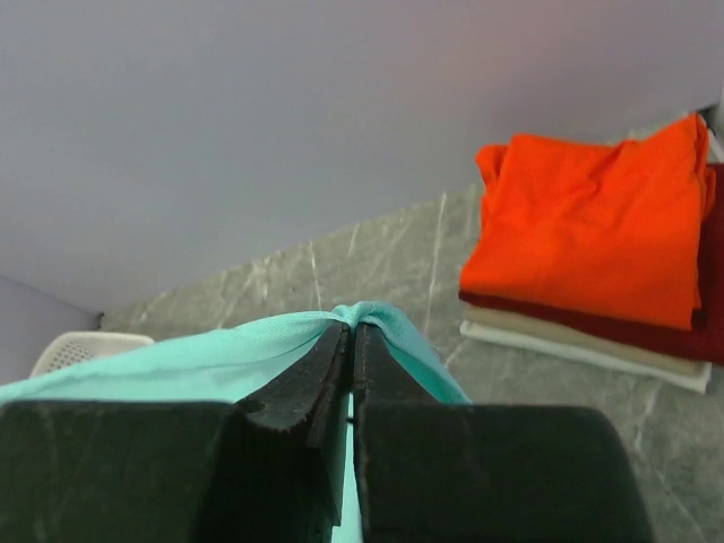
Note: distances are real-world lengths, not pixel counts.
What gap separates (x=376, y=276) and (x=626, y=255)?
347 mm

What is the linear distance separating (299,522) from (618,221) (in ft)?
1.48

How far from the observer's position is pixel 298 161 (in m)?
0.61

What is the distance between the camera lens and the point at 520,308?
472 millimetres

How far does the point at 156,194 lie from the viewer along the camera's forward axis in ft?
2.16

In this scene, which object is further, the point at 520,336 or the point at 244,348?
the point at 520,336

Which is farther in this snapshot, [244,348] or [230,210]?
[230,210]

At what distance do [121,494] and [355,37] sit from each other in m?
0.51

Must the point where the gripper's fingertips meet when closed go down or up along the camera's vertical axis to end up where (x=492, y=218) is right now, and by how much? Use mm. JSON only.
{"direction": "up", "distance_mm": 76}

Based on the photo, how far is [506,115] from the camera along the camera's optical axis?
560 millimetres

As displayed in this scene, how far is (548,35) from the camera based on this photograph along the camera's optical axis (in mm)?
471

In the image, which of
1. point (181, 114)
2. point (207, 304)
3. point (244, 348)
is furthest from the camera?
point (207, 304)

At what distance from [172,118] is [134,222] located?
0.805ft

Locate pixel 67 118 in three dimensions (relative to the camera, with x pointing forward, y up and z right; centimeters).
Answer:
(53.8, 18.5, -37.1)

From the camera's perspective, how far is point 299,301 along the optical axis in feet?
2.35

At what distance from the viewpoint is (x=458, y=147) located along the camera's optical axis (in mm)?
604

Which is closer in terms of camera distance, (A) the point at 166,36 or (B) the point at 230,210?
(A) the point at 166,36

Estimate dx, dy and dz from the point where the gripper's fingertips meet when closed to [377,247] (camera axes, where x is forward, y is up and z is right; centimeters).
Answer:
(54.3, 5.3, 1.5)

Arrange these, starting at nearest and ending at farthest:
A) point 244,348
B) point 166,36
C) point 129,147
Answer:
point 244,348 → point 166,36 → point 129,147

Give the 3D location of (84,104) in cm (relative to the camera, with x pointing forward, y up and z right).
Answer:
(52.1, 19.5, -33.9)

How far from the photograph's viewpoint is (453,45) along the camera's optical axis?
1.565 feet

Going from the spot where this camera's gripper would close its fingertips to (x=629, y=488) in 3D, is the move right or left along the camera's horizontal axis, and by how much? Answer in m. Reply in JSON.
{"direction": "right", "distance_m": 0.023}

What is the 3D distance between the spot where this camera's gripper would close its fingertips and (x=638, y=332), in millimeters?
362

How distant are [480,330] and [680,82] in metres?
0.38

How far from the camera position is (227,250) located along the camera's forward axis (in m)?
0.79

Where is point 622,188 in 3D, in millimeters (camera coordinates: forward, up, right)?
(439, 80, 251)

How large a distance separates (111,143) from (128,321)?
1.493ft
